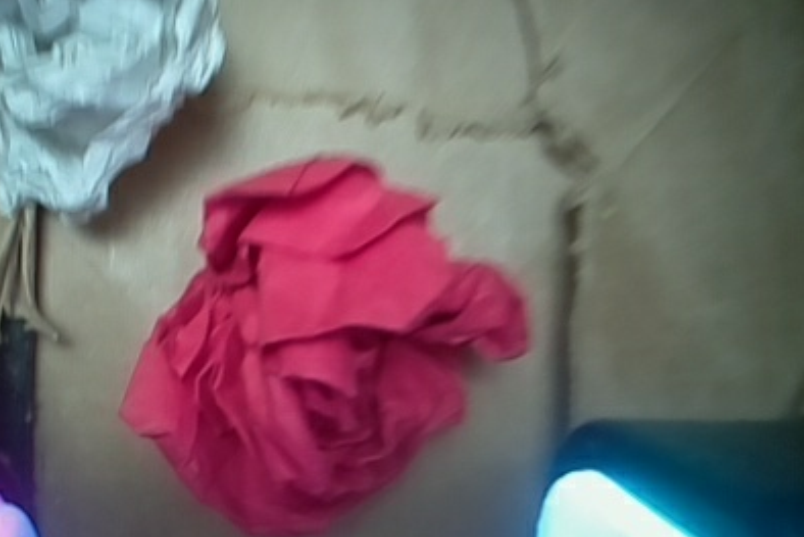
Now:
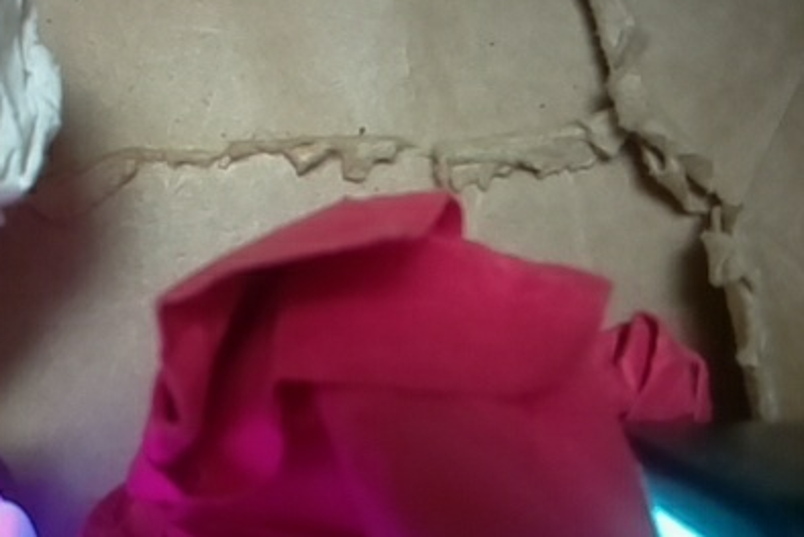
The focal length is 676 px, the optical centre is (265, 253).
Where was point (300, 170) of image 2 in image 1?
[341, 114]
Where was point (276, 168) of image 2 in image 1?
[327, 111]
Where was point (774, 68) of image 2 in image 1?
[657, 92]
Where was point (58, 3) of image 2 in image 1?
[221, 3]
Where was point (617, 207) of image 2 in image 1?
[530, 162]
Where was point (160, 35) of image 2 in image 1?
[274, 28]
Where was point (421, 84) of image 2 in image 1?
[420, 74]
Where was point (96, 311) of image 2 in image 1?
[218, 172]
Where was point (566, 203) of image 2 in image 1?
[497, 155]
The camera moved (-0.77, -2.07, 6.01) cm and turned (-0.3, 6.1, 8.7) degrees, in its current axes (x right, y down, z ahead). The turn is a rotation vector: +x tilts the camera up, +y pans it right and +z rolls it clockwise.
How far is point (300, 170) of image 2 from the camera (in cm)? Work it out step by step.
Same point in image 1: (341, 114)
Lens distortion: small
Without the rotation = (341, 114) rotated by (0.3, -6.1, -8.7) degrees = (247, 107)
Parallax in y = 107 - 170 = -63 px
Pixels from centre = 107 - 253 = -146 px
Depth = (focal length * move down - pixels from centre * move ahead) / parallax = (676 * (-2.07) - (-146) * 6.01) / (-63) = (-1399.32 - (-877.46)) / (-63) = -521.86 / (-63) = 8.3 cm
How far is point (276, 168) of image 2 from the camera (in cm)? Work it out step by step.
Same point in image 1: (327, 111)
Lens distortion: small
Without the rotation = (327, 111) rotated by (0.3, -6.1, -8.7) degrees = (233, 105)
Parallax in y = 105 - 168 = -63 px
Pixels from centre = 105 - 253 = -148 px
Depth = (focal length * move down - pixels from centre * move ahead) / parallax = (676 * (-2.07) - (-148) * 6.01) / (-63) = (-1399.32 - (-889.48)) / (-63) = -509.84 / (-63) = 8.1 cm
